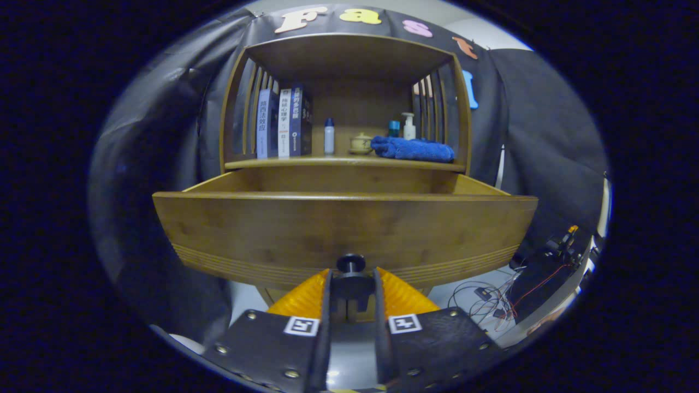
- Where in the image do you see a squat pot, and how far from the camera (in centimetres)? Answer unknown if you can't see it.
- (360, 143), 52.2cm
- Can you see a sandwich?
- No
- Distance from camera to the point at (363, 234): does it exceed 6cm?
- Yes
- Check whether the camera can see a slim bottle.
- Yes
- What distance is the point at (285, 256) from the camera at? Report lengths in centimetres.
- ~15.7cm
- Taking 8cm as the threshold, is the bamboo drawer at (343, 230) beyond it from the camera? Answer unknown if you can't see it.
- Yes
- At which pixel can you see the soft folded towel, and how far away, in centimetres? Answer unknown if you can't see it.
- (413, 149), 35.0cm
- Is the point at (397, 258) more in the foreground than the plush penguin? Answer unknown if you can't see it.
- unknown
